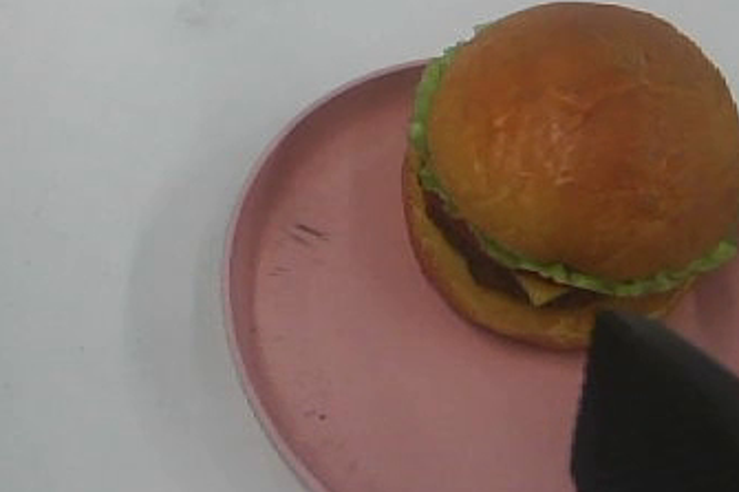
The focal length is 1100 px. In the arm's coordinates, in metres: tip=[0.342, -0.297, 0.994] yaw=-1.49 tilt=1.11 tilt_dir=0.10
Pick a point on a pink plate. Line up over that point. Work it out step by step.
Pink plate: at (371, 396)
Spot straight below the gripper: below the image
Offset right in the image ~ 0.035 m
Offset up in the image ~ 0.123 m
Image right, in the arm's axes = (cos(yaw), sin(yaw)) = (cos(-1.49), sin(-1.49)) = (0.081, -0.997)
Image up, in the arm's axes = (-sin(yaw), cos(yaw)) = (0.997, 0.081)
Move = offset right * image right + offset up * image up = 0.035 * (0.081, -0.997) + 0.123 * (0.997, 0.081) = (0.125, -0.025) m
Goal = tip + move = (0.342, -0.297) + (0.125, -0.025) = (0.467, -0.322) m
Distance to move = sqrt(0.125**2 + (-0.025)**2) = 0.127 m
Lined up before the move (within 0.02 m)? 0.127 >= 0.02, so no
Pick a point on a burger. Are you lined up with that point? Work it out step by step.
Burger: at (581, 164)
Spot straight below the gripper: below the image
Offset right in the image ~ 0.090 m
Offset up in the image ~ 0.141 m
Image right, in the arm's axes = (cos(yaw), sin(yaw)) = (cos(-1.49), sin(-1.49)) = (0.081, -0.997)
Image up, in the arm's axes = (-sin(yaw), cos(yaw)) = (0.997, 0.081)
Move = offset right * image right + offset up * image up = 0.090 * (0.081, -0.997) + 0.141 * (0.997, 0.081) = (0.148, -0.078) m
Goal = tip + move = (0.342, -0.297) + (0.148, -0.078) = (0.490, -0.375) m
Distance to move = sqrt(0.148**2 + (-0.078)**2) = 0.167 m
Lined up (within 0.02 m)? 0.167 >= 0.02, so no
